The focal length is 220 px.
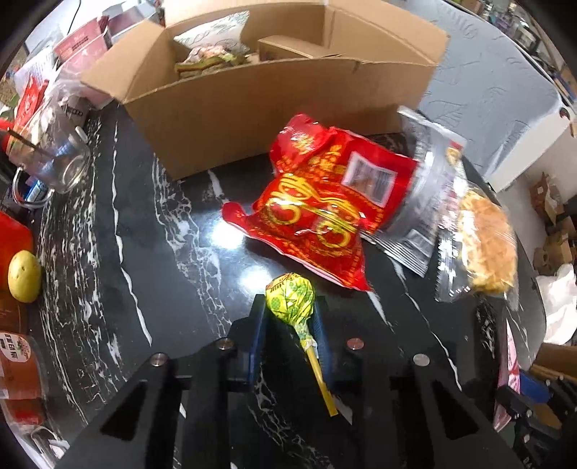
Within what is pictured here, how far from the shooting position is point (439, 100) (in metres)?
0.344

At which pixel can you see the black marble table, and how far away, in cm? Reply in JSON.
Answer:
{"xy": [108, 231], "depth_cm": 15.0}

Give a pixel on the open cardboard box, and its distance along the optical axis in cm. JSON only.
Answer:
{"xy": [259, 104], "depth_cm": 11.8}

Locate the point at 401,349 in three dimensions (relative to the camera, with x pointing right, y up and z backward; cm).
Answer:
(7.7, -7.1, -12.4)

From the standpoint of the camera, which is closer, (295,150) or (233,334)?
(233,334)

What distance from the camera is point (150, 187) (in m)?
0.163

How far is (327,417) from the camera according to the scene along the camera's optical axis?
0.359ft

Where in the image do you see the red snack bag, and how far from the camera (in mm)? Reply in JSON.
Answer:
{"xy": [325, 209], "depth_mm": 119}

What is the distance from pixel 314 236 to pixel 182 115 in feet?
0.354

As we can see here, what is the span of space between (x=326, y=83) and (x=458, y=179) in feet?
0.493

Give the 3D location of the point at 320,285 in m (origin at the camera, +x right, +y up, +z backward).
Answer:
(0.021, -0.026, -0.138)

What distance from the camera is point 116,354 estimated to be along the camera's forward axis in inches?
4.62

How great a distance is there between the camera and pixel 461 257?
0.405ft

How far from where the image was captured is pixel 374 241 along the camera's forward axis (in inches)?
5.72

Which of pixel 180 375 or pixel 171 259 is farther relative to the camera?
pixel 171 259

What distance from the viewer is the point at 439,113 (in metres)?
0.360

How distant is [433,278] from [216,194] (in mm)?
176

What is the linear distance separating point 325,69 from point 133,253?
186mm

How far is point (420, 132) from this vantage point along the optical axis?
12.1 centimetres

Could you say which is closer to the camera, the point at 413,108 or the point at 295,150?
the point at 295,150

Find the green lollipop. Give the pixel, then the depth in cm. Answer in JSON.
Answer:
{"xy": [290, 299], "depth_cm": 10.7}
